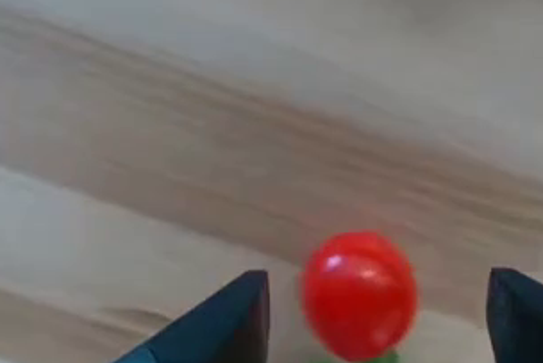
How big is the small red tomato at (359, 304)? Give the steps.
Physical size ≈ 2.7 cm
Endpoints: (359, 233), (359, 360)
Size in pixels = 360 − 233 = 127 px
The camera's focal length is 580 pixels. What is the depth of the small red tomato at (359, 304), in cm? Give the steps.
Depth = focal length × physical size ÷ size in pixels = 580 × 2.7 ÷ 127 = 12.3 cm
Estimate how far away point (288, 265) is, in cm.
12.9
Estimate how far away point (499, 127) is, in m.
0.12
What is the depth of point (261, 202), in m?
0.13
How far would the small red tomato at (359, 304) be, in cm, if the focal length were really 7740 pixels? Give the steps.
Depth = focal length × physical size ÷ size in pixels = 7740 × 2.7 ÷ 127 = 164.6 cm
